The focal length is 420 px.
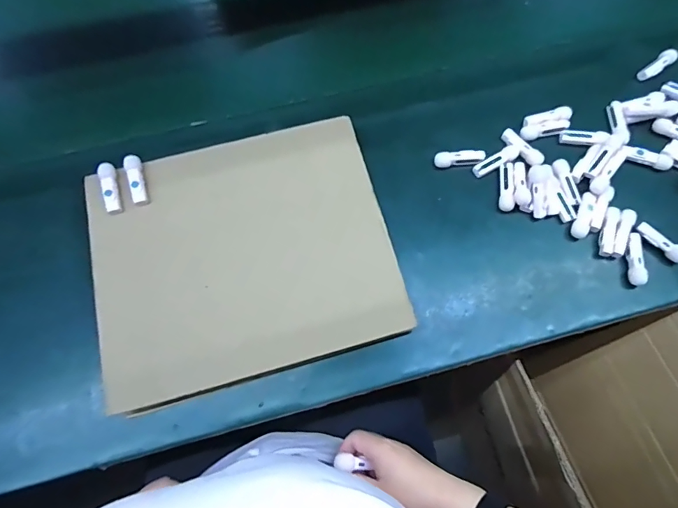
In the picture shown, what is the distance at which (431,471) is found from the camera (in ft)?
1.36

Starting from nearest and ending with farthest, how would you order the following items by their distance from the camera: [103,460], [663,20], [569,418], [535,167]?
[103,460], [535,167], [663,20], [569,418]

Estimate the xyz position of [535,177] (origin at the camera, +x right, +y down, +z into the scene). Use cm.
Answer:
(25.0, -9.7, 53.0)

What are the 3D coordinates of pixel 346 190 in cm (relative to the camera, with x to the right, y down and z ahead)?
(1.0, -8.0, 53.5)

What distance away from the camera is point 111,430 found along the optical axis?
1.595 feet

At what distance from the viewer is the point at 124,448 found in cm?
48.2

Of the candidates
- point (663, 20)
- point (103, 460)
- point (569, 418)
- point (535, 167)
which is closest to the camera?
point (103, 460)

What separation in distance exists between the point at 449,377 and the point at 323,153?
26.13 inches

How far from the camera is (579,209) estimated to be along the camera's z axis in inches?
20.94

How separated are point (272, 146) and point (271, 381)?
0.964 ft

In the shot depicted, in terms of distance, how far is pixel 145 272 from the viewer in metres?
0.51

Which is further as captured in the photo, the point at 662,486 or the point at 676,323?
the point at 662,486

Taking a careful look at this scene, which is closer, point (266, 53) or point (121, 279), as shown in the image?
point (121, 279)

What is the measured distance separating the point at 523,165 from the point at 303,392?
0.40m

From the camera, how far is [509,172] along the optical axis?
54.7cm

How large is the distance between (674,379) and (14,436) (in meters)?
0.85

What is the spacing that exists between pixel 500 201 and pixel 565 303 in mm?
151

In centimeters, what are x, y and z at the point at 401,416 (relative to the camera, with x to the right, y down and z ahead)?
(9.2, 23.8, 61.9)

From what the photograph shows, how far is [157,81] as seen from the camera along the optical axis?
2.199ft

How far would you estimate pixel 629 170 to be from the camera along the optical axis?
55.1 cm

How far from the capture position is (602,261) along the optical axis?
520 mm

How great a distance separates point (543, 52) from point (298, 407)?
0.62 meters
